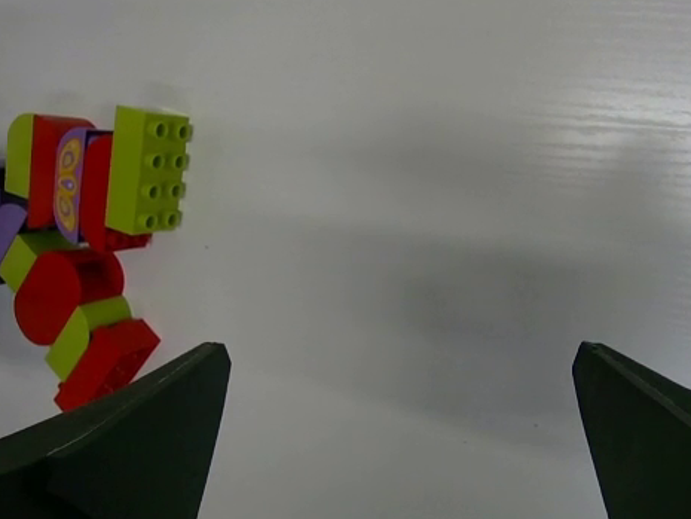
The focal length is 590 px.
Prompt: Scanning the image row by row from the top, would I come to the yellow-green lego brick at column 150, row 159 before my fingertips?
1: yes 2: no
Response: 1: yes

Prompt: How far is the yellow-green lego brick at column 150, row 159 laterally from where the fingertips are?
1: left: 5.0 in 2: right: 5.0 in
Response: 1: left: 5.0 in

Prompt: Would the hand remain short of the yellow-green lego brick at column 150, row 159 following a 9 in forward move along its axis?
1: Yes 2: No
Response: 2: No

